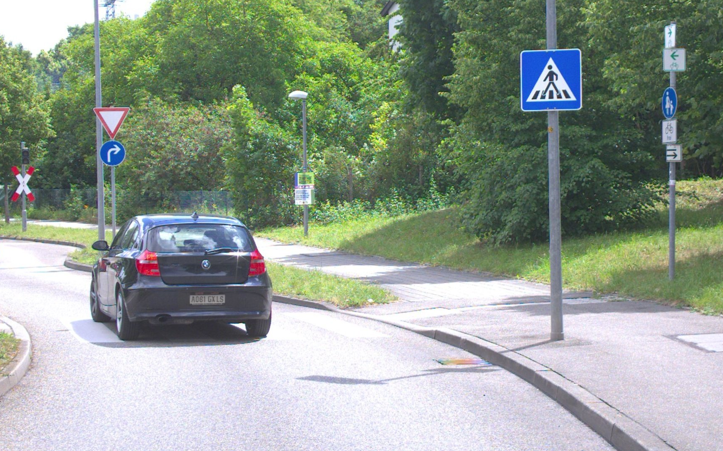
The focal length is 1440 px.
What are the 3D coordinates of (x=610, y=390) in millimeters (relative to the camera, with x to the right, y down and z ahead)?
(1900, 1254, 10998)

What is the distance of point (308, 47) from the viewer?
6069 centimetres

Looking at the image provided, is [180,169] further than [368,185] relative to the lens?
Yes

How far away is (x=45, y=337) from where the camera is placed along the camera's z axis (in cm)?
1664

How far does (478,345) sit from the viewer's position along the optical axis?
48.8 feet

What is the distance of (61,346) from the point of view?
15481 mm

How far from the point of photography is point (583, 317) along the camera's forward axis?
671 inches

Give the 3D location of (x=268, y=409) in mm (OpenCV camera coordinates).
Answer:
(-699, 1373, 10794)

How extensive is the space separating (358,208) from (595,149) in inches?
680

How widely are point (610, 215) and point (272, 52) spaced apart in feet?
114

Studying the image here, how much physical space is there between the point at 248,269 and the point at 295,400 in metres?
4.32

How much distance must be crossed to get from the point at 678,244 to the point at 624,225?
134 inches

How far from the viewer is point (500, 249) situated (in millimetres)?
27401

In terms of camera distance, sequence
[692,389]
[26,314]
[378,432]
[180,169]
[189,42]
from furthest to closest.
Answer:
[189,42], [180,169], [26,314], [692,389], [378,432]

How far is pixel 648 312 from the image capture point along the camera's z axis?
17284mm

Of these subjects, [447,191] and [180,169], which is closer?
[447,191]

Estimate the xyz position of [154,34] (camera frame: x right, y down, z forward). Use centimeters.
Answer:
(-870, -800, 6059)

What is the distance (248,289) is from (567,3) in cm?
1307

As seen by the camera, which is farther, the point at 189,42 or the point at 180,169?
the point at 189,42

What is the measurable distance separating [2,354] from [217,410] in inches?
132

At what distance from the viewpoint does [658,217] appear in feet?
102

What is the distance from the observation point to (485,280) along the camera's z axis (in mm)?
24383

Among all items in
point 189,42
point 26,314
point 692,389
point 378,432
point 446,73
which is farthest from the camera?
point 189,42
